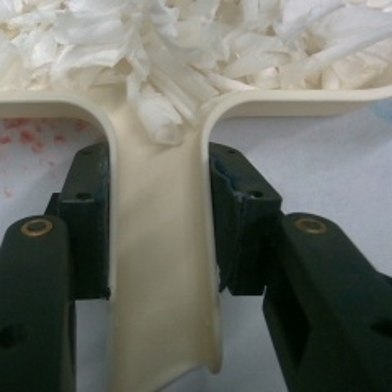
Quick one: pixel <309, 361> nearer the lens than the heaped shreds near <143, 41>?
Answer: yep
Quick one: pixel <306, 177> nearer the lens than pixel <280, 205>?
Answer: nope
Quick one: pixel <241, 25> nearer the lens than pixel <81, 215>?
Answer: nope
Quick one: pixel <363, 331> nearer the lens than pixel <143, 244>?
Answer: yep
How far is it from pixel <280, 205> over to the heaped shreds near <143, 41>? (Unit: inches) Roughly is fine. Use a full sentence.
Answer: The straight-line distance between pixel <280, 205> and the heaped shreds near <143, 41> is 2 in.
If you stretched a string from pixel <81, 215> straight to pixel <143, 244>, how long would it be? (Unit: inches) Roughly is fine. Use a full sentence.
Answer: Measured in 3D, the distance from pixel <81, 215> to pixel <143, 244> is 1 in.
